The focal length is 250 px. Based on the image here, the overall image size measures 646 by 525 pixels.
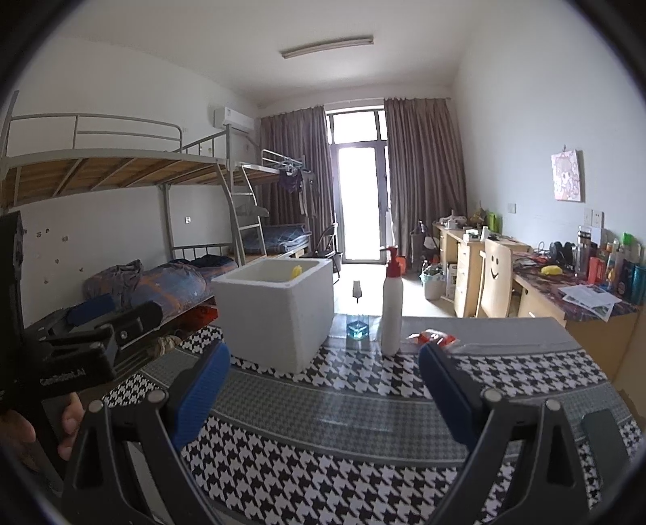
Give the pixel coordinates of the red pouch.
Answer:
[433,337]

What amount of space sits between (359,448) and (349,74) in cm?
420.5

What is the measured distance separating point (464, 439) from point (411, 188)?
3.896 meters

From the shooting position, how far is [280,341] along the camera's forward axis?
389 millimetres

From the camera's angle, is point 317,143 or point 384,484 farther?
point 317,143

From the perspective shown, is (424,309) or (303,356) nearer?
(303,356)

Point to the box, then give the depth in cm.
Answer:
[278, 311], 37.2 cm

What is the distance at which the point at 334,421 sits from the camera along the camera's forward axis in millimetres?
296

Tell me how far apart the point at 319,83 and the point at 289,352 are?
4256 mm

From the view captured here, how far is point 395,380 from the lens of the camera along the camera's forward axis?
36.7cm

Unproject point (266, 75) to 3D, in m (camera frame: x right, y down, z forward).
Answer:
(-0.857, -2.991, 2.742)

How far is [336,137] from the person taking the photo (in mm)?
3735

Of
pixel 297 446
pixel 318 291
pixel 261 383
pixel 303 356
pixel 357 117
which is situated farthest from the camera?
pixel 357 117

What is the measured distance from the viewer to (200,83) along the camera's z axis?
238.7 cm

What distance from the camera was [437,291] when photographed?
97.67 inches

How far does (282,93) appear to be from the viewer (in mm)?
3371

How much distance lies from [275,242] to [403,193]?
2.053m

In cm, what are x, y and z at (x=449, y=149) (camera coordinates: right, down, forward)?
(194.4, -193.9, 310.6)

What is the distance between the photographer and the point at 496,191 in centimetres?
203.5
